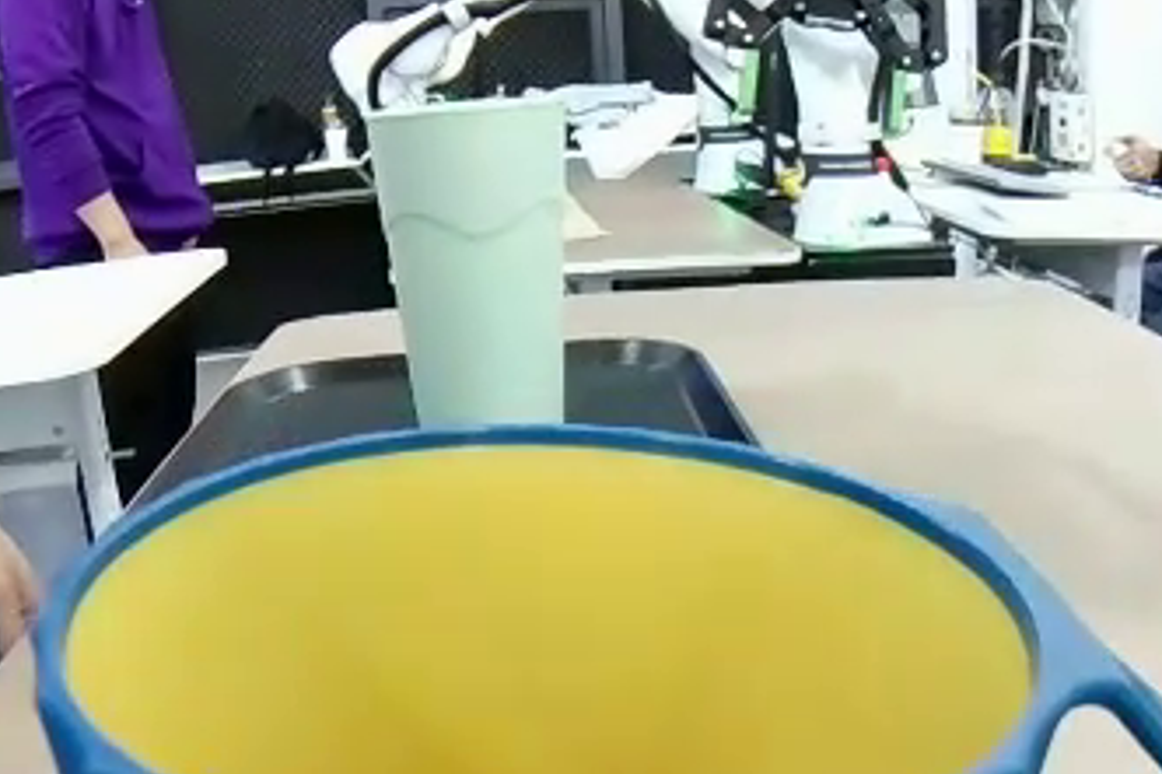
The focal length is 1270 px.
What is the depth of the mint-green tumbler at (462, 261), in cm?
55.2
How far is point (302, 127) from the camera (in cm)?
389.6
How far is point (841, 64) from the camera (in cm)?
179.1
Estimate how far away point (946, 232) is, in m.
1.874
